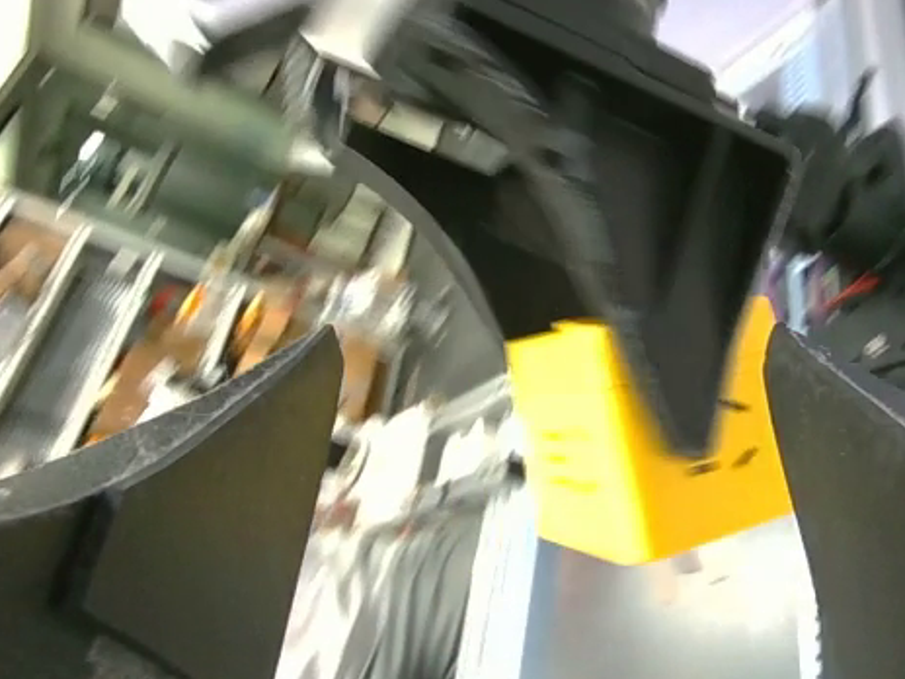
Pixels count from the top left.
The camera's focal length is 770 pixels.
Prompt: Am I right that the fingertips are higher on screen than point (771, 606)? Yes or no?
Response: Yes

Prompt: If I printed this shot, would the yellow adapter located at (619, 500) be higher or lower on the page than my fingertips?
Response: Lower

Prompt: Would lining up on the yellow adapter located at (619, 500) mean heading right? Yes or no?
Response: Yes

